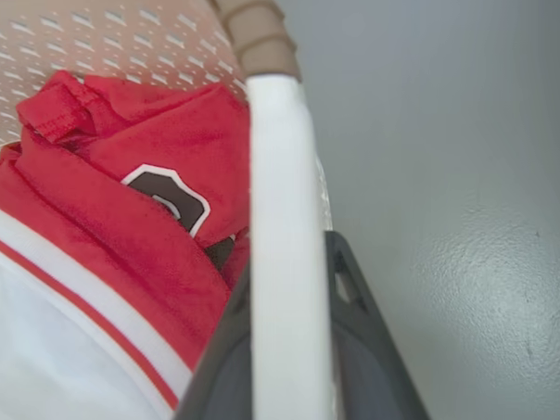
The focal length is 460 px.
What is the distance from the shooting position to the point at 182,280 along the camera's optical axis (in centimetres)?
15.6

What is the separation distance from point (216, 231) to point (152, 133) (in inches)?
1.68

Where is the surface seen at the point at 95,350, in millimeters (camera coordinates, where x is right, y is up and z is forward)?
(-61, -46, 150)

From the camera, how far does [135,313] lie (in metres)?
0.147

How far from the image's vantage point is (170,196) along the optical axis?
169mm

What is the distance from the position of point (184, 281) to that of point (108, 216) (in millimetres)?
36

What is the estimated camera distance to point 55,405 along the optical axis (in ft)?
0.515

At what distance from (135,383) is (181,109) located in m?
0.096

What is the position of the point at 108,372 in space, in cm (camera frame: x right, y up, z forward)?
(-5.6, -5.4, 14.9)

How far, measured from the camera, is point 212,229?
0.550 ft

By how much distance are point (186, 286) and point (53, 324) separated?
0.153ft

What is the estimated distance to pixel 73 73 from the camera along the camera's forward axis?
17.6 centimetres

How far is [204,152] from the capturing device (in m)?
0.169

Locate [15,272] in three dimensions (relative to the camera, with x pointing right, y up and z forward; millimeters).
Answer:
(-91, -21, 155)

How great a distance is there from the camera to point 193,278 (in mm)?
156

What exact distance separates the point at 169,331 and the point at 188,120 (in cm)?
7.5

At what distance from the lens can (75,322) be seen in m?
0.148

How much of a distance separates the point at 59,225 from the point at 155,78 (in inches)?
2.58
